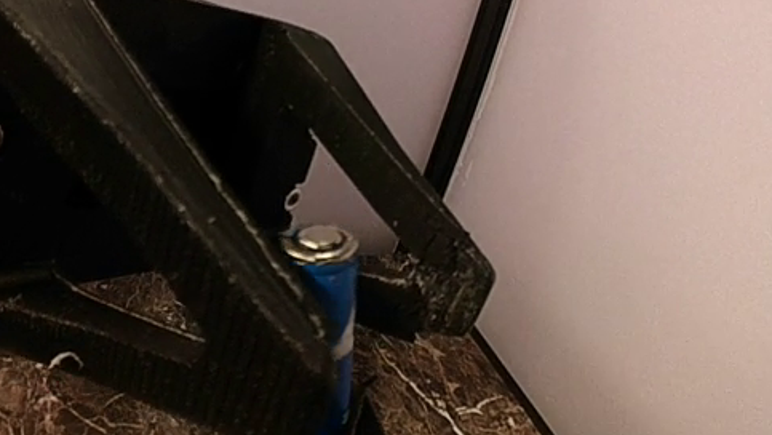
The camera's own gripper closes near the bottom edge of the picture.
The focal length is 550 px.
from the fingertips, is the blue battery under 8 centimeters away
Return a boolean. True
